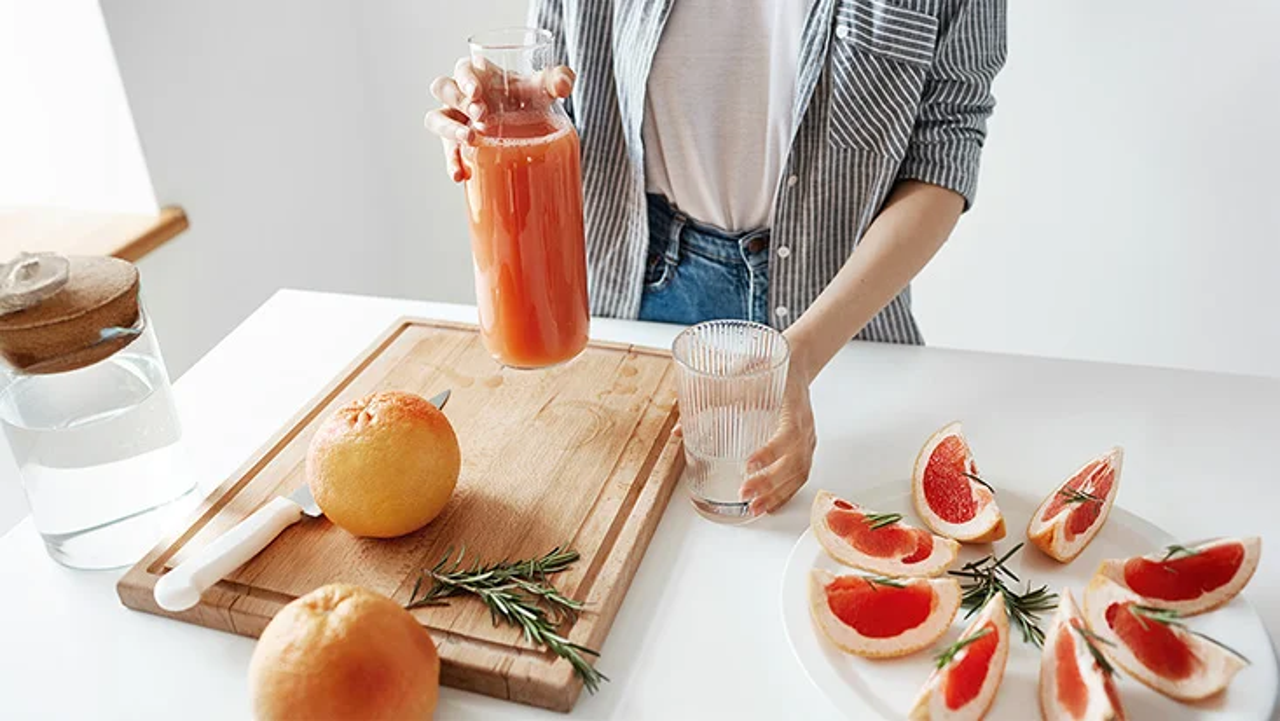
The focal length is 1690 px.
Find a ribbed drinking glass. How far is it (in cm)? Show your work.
Location: (727, 407)
Endpoints: (715, 519), (737, 322)
Size in pixels = √((737 - 715)² + (519 - 322)²) = 198 px
Physical size ≈ 13.7 cm
Distance = focal length · physical size / size in pixels = 1690 · 13.7 / 198 = 116.9 cm
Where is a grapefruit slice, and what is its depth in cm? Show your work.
Location: (1188, 575)
Endpoints: (1101, 575), (1256, 566)
Size in pixels = √((1256 - 1101)² + (575 - 566)²) = 155 px
Physical size ≈ 9.5 cm
Distance = focal length · physical size / size in pixels = 1690 · 9.5 / 155 = 103.6 cm
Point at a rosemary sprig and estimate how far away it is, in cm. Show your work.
Location: (514, 599)
Endpoints: (435, 564), (598, 653)
Size in pixels = √((598 - 435)² + (653 - 564)²) = 186 px
Physical size ≈ 11.7 cm
Distance = focal length · physical size / size in pixels = 1690 · 11.7 / 186 = 106.3 cm
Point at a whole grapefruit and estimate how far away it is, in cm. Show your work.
Location: (383, 465)
Endpoints: (315, 496), (453, 432)
Size in pixels = √((453 - 315)² + (496 - 432)²) = 152 px
Physical size ≈ 9.9 cm
Distance = focal length · physical size / size in pixels = 1690 · 9.9 / 152 = 110.1 cm
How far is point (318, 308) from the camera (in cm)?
148.7
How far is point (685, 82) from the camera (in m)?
1.40
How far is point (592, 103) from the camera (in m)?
1.46
